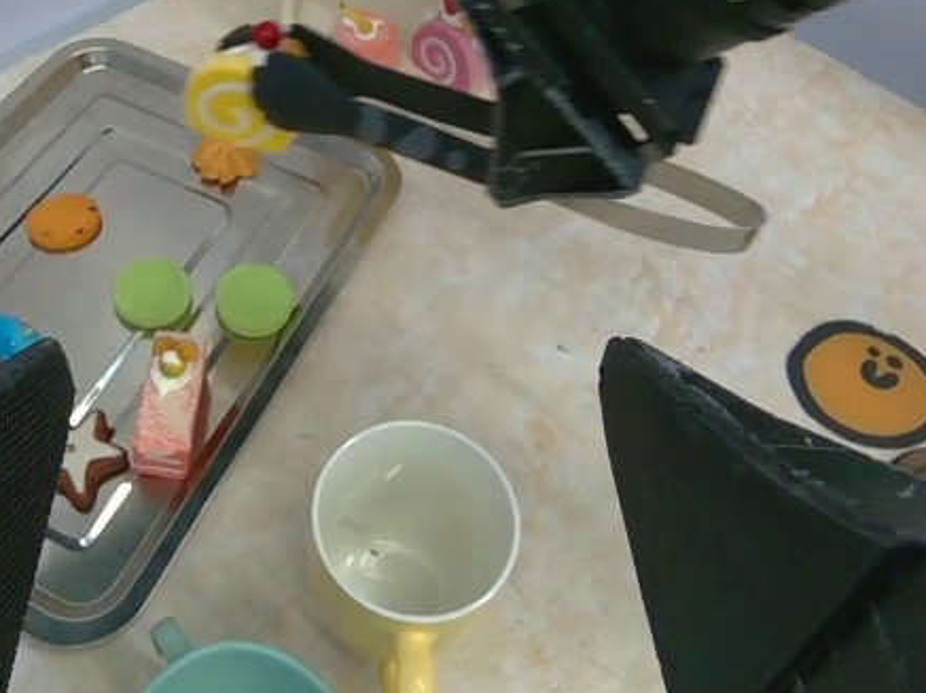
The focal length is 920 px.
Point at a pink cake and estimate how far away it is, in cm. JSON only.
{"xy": [172, 401], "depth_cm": 44.6}
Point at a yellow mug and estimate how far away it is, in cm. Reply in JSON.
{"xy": [416, 507], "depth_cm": 39.8}
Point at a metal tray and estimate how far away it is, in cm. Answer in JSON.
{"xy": [85, 136], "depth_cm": 59.9}
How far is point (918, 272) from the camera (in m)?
0.579
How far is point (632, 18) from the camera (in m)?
0.300
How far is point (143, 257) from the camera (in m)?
0.542
